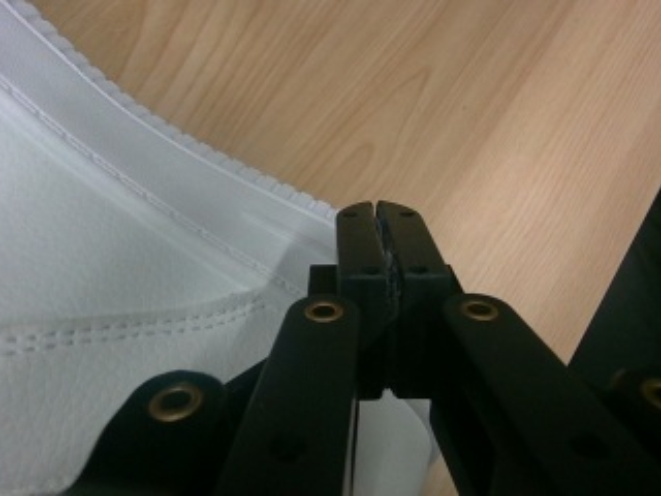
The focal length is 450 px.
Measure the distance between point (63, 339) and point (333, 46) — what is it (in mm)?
171

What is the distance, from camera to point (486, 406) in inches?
2.40

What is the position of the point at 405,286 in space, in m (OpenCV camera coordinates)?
(0.015, 0.007, 0.088)

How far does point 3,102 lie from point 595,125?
10.54 inches

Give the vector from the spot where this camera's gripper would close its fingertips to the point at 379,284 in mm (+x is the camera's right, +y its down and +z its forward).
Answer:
(-3, 5, -23)

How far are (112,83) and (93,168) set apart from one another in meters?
0.039

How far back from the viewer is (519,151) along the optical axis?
0.684 ft

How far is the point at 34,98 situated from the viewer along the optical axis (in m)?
0.190

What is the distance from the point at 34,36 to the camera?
0.193 meters

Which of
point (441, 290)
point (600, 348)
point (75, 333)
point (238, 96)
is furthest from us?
point (600, 348)

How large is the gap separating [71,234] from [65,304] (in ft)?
0.094

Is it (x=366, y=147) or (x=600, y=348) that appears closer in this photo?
(x=366, y=147)

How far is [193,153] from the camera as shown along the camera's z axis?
18.9 cm

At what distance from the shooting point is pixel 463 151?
0.206 metres

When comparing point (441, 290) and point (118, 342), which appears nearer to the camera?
point (441, 290)

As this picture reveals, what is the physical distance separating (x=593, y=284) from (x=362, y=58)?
14.9 cm

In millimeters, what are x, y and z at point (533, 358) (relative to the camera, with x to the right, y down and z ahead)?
(30, 16, 65)

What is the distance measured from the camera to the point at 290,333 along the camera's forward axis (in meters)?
0.073

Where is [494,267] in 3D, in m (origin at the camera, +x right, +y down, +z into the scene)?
(0.073, 0.009, 0.198)

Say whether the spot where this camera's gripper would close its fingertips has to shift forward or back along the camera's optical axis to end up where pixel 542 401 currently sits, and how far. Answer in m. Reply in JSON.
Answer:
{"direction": "back", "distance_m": 0.055}

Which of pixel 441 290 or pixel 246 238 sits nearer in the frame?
pixel 441 290

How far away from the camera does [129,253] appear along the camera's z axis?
0.186 m

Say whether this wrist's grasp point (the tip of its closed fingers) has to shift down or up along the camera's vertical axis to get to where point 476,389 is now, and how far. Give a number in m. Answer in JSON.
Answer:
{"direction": "down", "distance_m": 0.018}

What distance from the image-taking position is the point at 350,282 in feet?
0.289

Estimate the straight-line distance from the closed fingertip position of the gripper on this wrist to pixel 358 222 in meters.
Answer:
0.014

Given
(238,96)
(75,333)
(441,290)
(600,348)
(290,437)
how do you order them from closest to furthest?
(290,437) → (441,290) → (75,333) → (238,96) → (600,348)

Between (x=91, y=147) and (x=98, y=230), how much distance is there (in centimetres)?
3.6
